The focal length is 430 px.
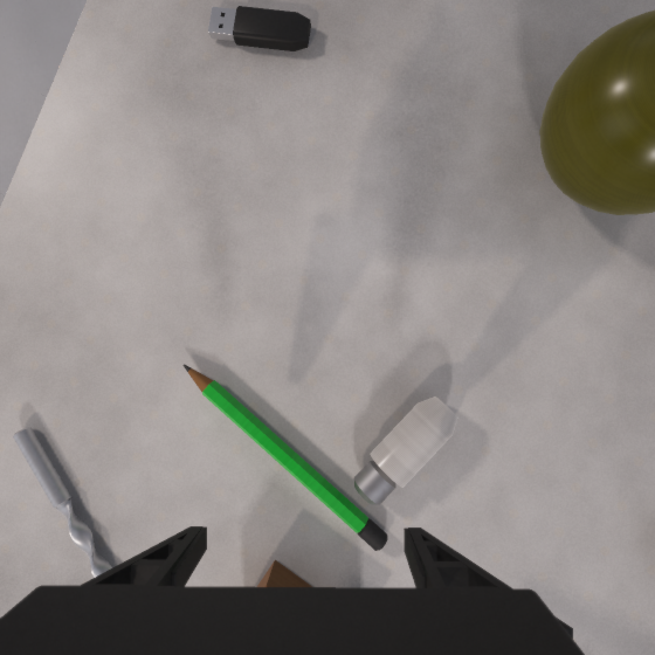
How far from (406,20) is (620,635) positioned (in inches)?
11.12

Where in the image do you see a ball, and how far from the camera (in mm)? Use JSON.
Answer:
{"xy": [606, 122], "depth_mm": 138}

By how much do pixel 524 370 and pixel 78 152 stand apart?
225 millimetres

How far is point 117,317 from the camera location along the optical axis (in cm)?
19.8

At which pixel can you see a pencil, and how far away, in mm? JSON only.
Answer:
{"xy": [290, 461], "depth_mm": 183}

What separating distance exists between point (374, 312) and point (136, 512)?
138 mm

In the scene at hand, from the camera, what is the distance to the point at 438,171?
194 mm

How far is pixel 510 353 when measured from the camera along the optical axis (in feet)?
0.62

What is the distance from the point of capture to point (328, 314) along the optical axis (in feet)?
0.63

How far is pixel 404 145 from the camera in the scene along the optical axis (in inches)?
7.69

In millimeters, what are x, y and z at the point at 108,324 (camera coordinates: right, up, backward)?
(-100, 1, -198)

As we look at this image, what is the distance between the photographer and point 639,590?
182mm

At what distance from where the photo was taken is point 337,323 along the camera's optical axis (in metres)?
0.19

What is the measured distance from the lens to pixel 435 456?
0.19m

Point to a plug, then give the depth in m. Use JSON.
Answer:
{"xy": [406, 449], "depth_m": 0.171}

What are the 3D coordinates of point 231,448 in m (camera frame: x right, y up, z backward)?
(-0.043, -0.054, -0.193)

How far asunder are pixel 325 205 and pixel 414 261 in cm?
4.7

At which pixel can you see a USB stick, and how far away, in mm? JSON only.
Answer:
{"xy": [261, 27], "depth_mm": 193}
